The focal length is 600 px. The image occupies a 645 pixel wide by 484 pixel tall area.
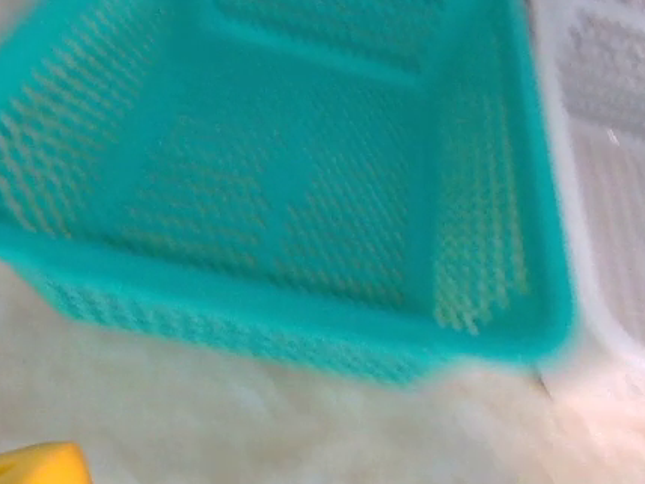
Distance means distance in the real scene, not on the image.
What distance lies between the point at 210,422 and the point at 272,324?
0.333 ft

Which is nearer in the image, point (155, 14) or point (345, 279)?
point (345, 279)

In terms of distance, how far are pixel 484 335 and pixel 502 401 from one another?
0.410 ft

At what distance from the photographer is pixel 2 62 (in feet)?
0.858

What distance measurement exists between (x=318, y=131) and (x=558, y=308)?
0.243 m

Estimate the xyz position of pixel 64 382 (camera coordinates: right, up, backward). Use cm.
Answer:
(-12.1, -6.6, -28.7)

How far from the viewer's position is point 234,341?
0.945 ft

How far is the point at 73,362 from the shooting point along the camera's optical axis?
29.4cm

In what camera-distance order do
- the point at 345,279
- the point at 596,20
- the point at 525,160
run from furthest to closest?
the point at 596,20 > the point at 345,279 > the point at 525,160

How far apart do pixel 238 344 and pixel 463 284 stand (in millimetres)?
123

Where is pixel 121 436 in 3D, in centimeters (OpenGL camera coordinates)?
(-9.1, -8.9, -27.5)

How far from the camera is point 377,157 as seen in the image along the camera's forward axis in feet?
1.403

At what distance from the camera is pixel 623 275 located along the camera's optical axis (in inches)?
15.86

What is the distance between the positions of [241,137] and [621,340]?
0.274 metres

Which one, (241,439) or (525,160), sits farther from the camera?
(525,160)

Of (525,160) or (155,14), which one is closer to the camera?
(525,160)

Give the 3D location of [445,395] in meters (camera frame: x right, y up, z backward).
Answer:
(0.068, -0.085, -0.322)

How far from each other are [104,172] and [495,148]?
0.226 meters

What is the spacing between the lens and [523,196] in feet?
0.961

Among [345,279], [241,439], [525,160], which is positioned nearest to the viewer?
[241,439]

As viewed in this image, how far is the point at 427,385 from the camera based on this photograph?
324 millimetres

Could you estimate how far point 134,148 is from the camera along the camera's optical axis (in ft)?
1.230

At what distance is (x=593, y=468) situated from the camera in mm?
310
